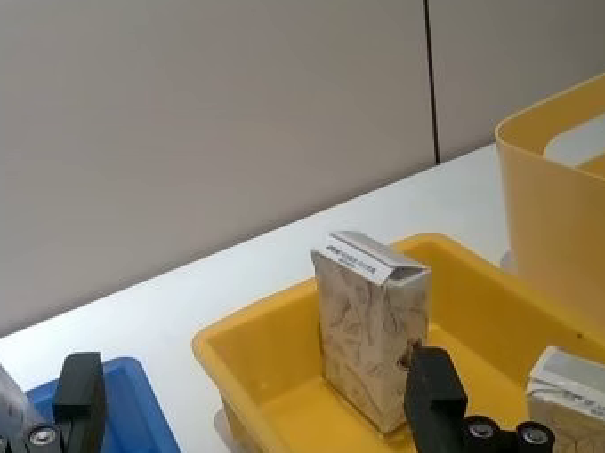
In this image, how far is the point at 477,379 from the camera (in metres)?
0.458

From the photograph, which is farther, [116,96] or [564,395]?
[116,96]

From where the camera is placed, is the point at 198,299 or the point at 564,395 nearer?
the point at 564,395

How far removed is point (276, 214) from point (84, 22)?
0.246 m

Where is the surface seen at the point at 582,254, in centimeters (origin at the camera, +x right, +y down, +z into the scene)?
(17.2, 1.9, 45.2)

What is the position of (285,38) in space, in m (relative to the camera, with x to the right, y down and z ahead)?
(-0.015, -0.153, 0.591)

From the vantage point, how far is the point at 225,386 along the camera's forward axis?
385 mm

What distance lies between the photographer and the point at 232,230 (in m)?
0.634

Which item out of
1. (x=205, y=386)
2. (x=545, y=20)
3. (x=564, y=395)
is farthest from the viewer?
(x=545, y=20)

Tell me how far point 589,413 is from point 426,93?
457 millimetres

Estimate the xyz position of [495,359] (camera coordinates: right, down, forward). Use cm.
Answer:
(12.4, 8.7, 46.0)

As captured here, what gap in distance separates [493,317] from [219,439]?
192mm

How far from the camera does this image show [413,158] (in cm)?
72.3

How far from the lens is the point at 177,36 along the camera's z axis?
1.760ft

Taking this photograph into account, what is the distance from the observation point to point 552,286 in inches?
19.00

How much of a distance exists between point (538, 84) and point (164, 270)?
44.7 centimetres

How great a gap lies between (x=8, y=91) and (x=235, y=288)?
0.239 m

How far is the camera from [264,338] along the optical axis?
1.459 feet

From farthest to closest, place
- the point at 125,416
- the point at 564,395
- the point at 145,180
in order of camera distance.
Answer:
the point at 145,180
the point at 125,416
the point at 564,395

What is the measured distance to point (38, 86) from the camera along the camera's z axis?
490 mm

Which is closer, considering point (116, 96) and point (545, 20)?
point (116, 96)

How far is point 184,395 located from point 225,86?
0.826 ft

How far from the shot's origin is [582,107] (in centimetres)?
55.0
